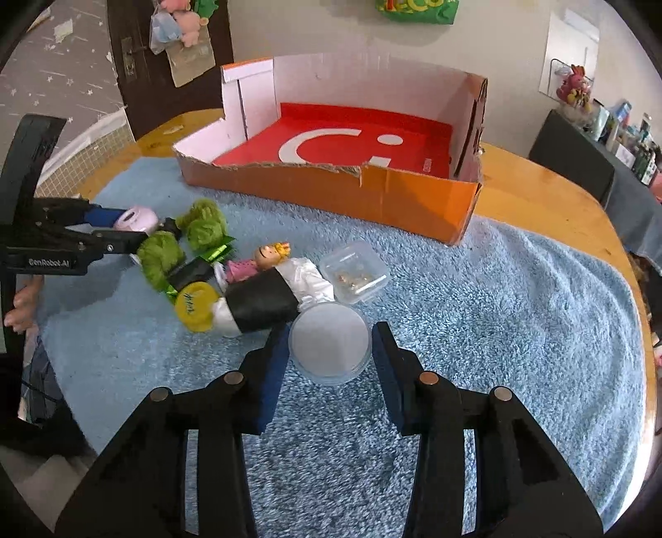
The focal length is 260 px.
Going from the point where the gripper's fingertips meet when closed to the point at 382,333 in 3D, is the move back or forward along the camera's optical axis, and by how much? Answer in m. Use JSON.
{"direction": "back", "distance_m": 0.025}

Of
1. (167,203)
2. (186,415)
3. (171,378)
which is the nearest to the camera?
(186,415)

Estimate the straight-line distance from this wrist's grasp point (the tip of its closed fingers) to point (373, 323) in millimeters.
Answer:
29

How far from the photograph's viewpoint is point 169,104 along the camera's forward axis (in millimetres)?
783

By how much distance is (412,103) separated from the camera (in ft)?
0.798

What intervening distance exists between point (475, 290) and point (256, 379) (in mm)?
134

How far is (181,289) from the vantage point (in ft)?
0.433

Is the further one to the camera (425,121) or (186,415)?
(425,121)

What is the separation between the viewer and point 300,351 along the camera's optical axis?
11.1 centimetres

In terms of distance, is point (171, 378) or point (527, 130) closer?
point (171, 378)

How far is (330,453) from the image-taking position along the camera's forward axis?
9.7 centimetres

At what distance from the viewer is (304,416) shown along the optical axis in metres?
0.114

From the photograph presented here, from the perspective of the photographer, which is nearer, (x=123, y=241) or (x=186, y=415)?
(x=186, y=415)

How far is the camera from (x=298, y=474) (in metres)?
0.091

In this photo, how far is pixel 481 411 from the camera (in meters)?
0.063

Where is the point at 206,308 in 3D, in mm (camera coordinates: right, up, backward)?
(-63, -20, -120)

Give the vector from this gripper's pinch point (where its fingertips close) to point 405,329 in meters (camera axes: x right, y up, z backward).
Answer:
(0.042, 0.003, -0.008)

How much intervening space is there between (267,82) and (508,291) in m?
0.353

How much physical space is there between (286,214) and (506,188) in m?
0.224

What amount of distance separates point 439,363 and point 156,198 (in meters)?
0.283

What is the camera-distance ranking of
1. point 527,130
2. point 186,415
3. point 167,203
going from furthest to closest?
point 527,130
point 167,203
point 186,415

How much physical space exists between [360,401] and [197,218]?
0.154 m

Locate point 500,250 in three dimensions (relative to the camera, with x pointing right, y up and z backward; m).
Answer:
(0.126, 0.015, -0.156)

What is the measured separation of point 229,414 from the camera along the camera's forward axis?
2.39 inches

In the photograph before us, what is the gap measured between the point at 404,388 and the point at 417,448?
4.7cm

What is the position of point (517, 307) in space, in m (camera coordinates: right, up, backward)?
(0.115, -0.023, -0.124)

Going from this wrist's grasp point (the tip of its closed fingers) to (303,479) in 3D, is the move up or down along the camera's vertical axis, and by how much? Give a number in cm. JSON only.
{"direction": "down", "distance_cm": 6.1}
